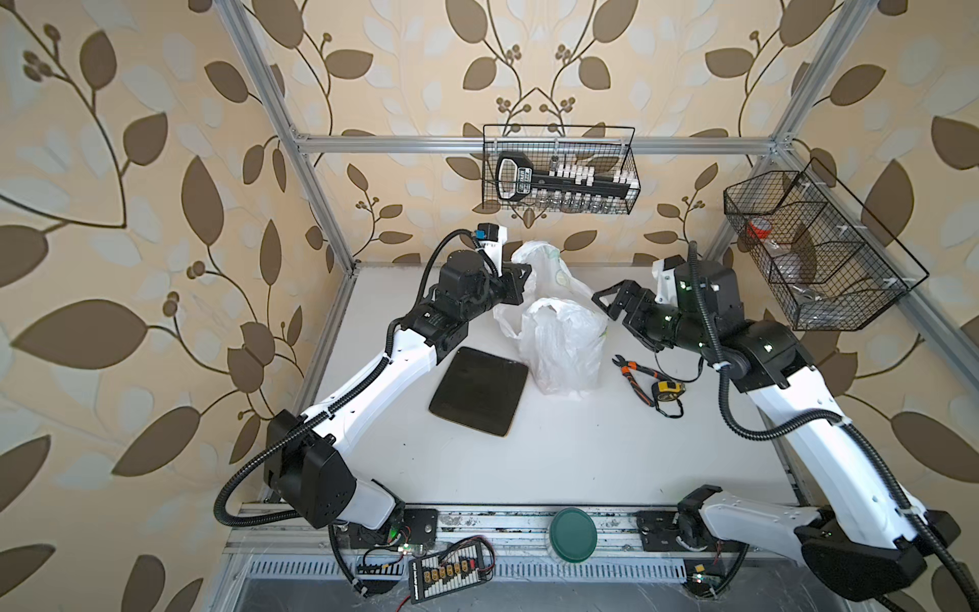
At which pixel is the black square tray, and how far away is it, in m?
(483, 390), 0.932 m
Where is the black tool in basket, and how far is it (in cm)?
(515, 179), 86.3 cm
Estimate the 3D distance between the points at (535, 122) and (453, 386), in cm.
67.1
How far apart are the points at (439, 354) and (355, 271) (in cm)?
83.9
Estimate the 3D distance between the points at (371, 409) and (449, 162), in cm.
72.7
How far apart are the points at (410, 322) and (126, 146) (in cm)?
48.5
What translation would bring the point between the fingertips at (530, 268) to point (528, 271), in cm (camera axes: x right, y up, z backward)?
-0.5, -0.6, 1.1
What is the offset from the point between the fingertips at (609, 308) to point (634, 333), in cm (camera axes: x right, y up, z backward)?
2.0, -3.9, 7.2
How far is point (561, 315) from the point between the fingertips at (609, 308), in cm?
8.7
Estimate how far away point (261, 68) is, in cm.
80.3
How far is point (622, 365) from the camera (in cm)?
98.3
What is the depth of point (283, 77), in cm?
84.4
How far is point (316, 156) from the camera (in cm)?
98.6
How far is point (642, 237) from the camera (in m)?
1.186
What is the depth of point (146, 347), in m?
0.575
